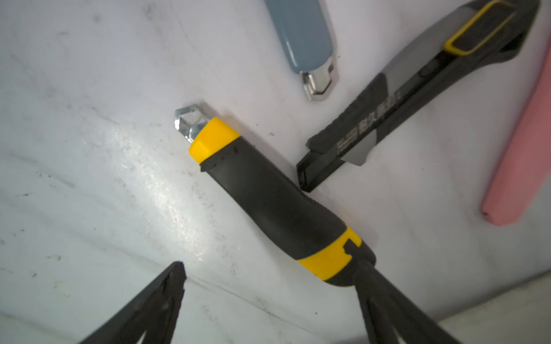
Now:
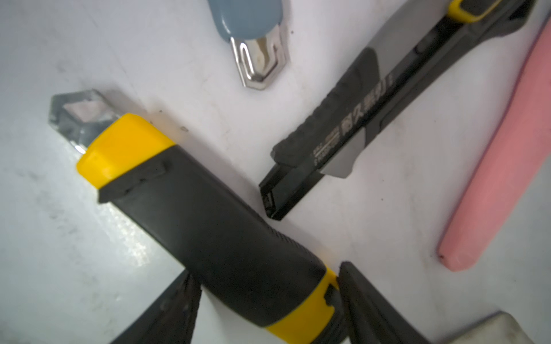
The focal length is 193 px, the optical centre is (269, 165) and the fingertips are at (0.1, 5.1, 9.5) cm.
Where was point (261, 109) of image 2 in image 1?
[321, 113]
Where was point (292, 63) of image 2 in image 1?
[341, 77]
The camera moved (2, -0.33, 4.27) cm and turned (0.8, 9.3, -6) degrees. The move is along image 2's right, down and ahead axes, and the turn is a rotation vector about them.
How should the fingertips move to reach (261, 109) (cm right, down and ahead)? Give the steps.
In image 1: (321, 113)
Lens distortion: small
Without the rotation = (321, 113) rotated by (-0.8, -9.3, 6) degrees = (293, 121)
Shift in x = 293 - 261 = 32 px
Pixels from centre = 293 - 269 = 24 px
Depth = (focal length * move right - pixels from centre * move ahead) / shift = (193 * 2 - 24 * 4.27) / 32 = (386 - 102.48) / 32 = 283.52 / 32 = 8.9 cm
Right of the camera ≈ -0.4 cm
Down from the camera ≈ -2.4 cm
From the fingertips = (right, down, depth) - fingertips = (-0.4, -2.4, 8.9) - (0.1, 5.1, 9.5) = (-0.5, -7.5, -0.6) cm
Between the fingers? no
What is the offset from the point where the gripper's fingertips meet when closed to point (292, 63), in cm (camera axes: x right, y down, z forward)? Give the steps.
In image 1: (341, 77)
Lens distortion: small, but non-square pixels can throw off triangulation
Depth by eye ≈ 8.7 cm
Right of the camera ≈ 1.0 cm
Down from the camera ≈ -4.3 cm
From the fingertips = (right, down, depth) - fingertips = (1.0, -4.3, 8.7) - (0.1, 5.1, 9.5) = (0.9, -9.4, -0.8) cm
Between the fingers? no
